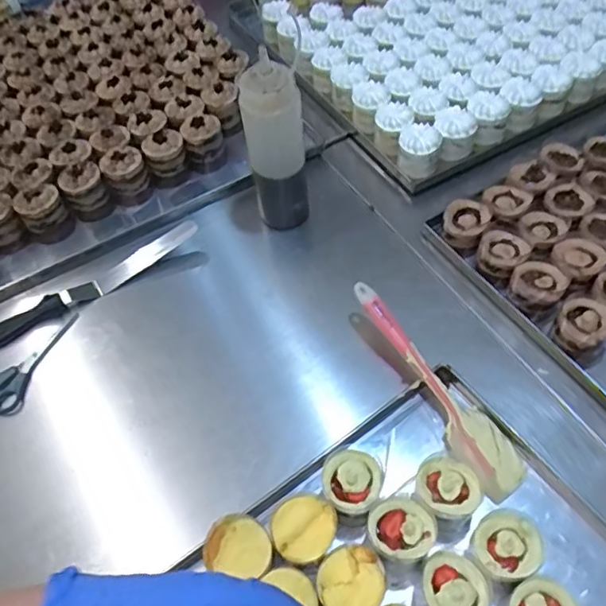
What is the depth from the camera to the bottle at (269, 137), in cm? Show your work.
Edge pixels: (263, 45), (285, 229)
True span across the line of sight ≈ 22.6 cm
Span in the image = √((285 - 263)² + (229 - 45)²) = 185 px
Focal length ≈ 570 px
Distance = focal length · true span / span in the image = 570 · 22.6 / 185 = 69.6 cm
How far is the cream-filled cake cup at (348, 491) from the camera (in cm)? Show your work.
Edge pixels: (349, 448), (349, 524)
True span across the line of sight ≈ 7.4 cm
Span in the image = 524 - 448 = 76 px
Distance = focal length · true span / span in the image = 570 · 7.4 / 76 = 55.5 cm
